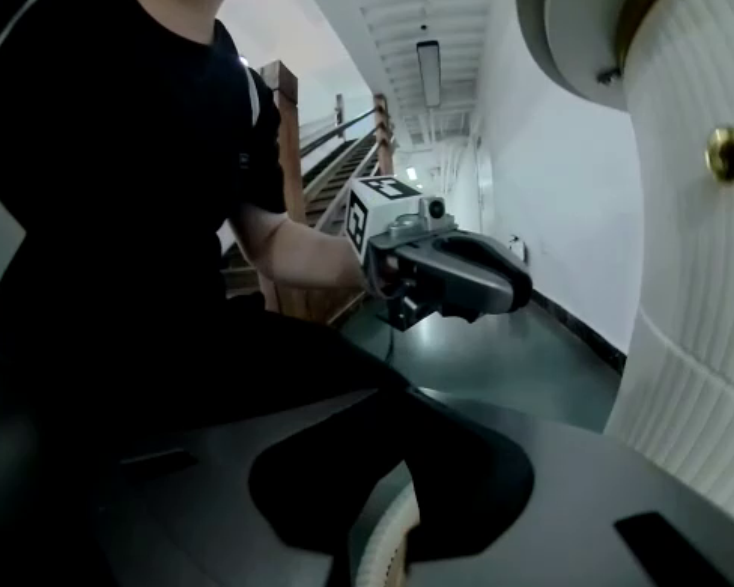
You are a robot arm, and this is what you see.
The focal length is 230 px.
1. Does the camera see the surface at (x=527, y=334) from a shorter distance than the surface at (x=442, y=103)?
yes
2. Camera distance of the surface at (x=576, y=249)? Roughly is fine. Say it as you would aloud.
eight hundred seventeen millimetres
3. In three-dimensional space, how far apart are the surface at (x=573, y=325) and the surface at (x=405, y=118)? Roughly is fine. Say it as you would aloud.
three thousand eight hundred ninety-three millimetres
